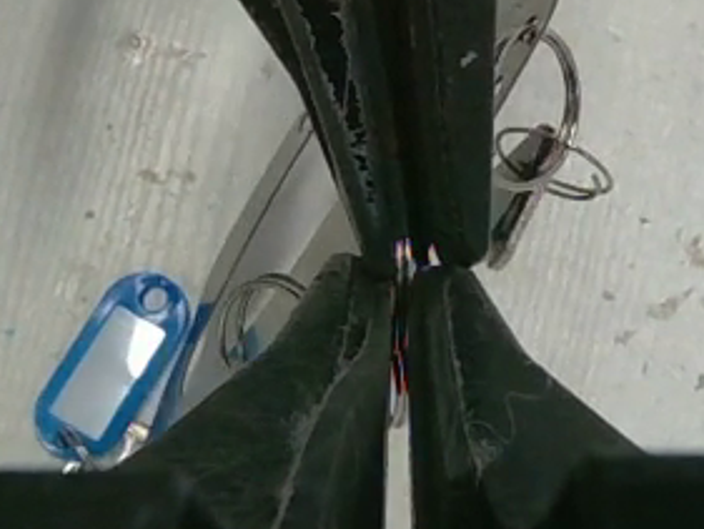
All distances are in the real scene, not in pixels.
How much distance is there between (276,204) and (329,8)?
173 millimetres

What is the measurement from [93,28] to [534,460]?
0.23m

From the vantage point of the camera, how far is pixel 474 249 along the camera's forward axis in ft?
0.43

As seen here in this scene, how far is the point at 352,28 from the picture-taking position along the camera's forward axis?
0.364 feet

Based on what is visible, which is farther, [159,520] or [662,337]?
[662,337]

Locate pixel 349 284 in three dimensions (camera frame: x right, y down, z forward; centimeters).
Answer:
(0.0, 0.2, 13.2)

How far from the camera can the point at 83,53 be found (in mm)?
287

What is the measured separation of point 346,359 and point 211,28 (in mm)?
197

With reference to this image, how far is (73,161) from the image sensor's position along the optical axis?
0.928 feet

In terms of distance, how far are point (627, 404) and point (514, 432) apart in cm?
19.5

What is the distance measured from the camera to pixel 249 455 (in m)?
0.08

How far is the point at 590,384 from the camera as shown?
0.27 metres

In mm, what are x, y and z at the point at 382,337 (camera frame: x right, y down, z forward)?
(4, 8, 123)

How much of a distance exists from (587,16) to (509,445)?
0.23 meters

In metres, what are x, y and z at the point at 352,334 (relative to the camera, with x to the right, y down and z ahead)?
(0.000, 0.007, 0.116)

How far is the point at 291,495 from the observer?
0.243 feet

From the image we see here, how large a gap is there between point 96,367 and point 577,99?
0.462ft

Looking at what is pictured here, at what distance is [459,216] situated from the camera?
0.418ft

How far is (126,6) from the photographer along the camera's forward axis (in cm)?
28.9
